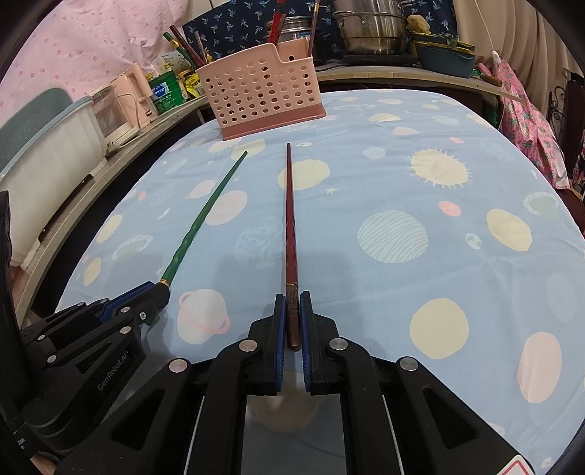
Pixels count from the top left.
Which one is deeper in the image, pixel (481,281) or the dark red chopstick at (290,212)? That's the dark red chopstick at (290,212).
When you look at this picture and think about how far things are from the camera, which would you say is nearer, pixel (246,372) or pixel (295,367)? That would be pixel (246,372).
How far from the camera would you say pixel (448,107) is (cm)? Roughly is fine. It's roughly 29 centimetres from the lens.
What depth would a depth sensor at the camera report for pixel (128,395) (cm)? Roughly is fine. Around 10 centimetres.
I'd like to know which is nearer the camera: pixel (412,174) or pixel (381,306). Pixel (381,306) is nearer.
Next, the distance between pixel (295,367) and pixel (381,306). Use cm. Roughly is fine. I get 6 centimetres.
